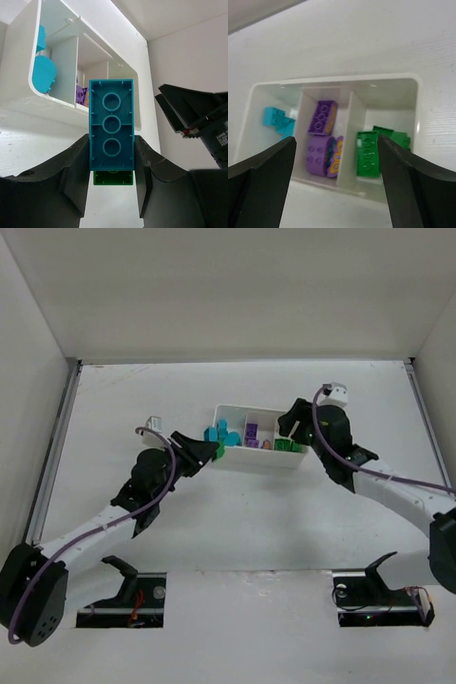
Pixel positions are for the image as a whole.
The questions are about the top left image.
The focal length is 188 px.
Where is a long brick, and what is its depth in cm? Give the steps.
Pixel: (112, 125)
Edge pixels: (111, 79), (111, 170)
Size in pixels = 170 - 79 = 91 px
Physical size ≈ 6.5 cm
Distance = focal length · physical size / size in pixels = 188 · 6.5 / 91 = 13.4 cm
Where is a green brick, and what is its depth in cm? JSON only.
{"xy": [112, 178], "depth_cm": 14.3}
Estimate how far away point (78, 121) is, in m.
0.320
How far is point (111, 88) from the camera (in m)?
0.141
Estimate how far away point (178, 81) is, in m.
0.810
